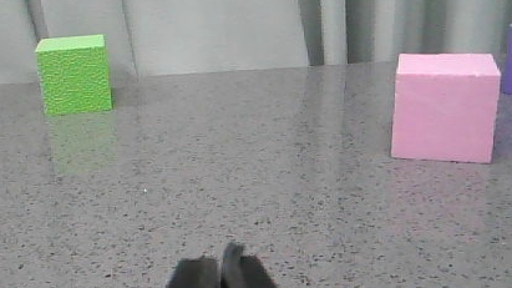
Cropping away the half of the image with the green cube at pixel (x=74, y=65), which half would be kept, left or right?
right
If the camera panned right, would the green cube at pixel (x=74, y=65)'s distance from the centre of the view grow?
yes
